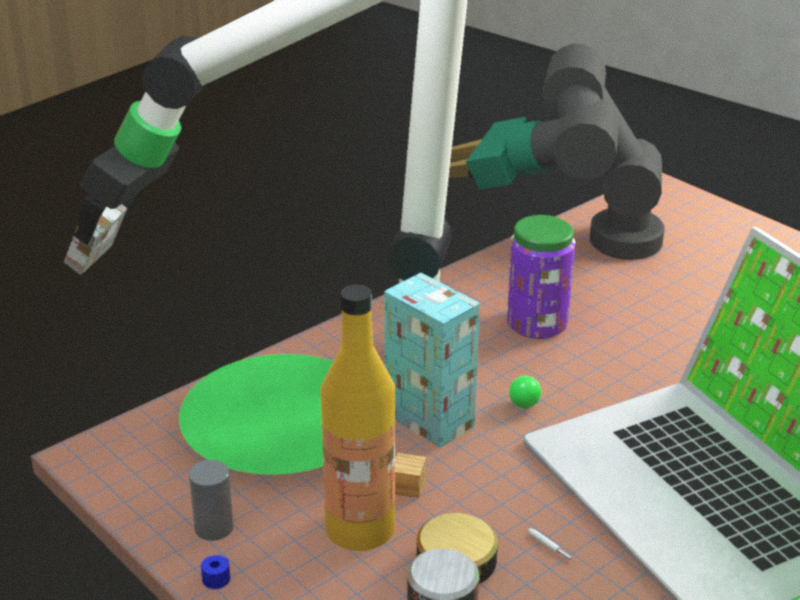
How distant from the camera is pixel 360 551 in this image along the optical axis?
1.38 metres

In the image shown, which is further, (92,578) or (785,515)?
(92,578)

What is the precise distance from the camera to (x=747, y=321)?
1.54 metres

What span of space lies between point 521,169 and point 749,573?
693mm

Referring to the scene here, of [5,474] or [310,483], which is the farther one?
[5,474]

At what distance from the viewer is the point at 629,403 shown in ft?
5.20

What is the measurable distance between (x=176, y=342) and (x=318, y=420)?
5.739ft

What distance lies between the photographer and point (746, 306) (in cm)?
154.4

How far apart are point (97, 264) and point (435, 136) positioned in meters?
2.27

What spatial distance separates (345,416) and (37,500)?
1651 millimetres

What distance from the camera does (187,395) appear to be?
157.8 centimetres

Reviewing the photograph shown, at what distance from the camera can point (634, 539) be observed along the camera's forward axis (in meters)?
1.38

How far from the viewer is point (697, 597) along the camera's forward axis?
1.31m

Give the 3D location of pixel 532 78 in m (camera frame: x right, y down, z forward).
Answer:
(0.485, -0.811, 4.729)

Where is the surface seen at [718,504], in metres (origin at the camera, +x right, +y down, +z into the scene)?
(0.352, 0.226, 1.425)

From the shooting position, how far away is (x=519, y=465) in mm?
1502
